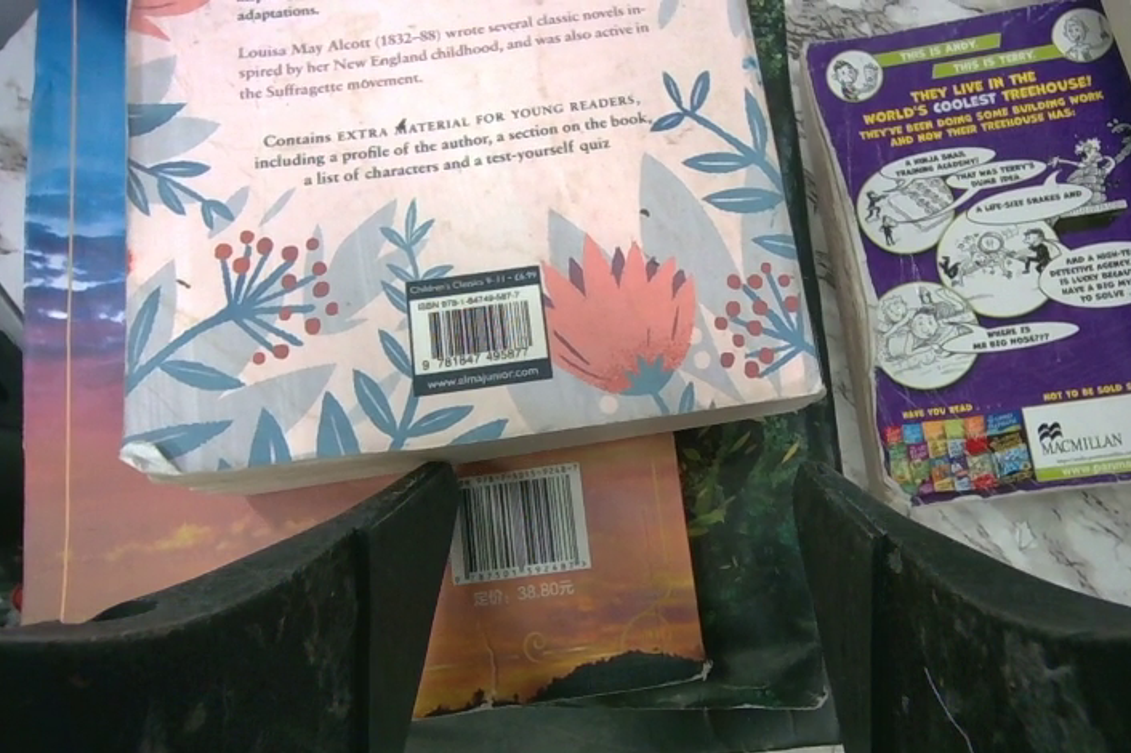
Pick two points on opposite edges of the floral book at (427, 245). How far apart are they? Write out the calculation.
Physical size ≈ 13.3 cm
Edge pixels: (128, 245), (793, 245)
Apparent size = 793 - 128 = 665 px
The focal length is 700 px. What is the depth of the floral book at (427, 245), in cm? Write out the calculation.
Depth = focal length * physical size / apparent size = 700 * 13.3 / 665 = 14.0 cm
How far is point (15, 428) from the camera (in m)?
0.375
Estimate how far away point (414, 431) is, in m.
0.128
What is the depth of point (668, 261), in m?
0.133
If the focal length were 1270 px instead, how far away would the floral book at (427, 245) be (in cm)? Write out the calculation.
Depth = focal length * physical size / apparent size = 1270 * 13.3 / 665 = 25.4 cm
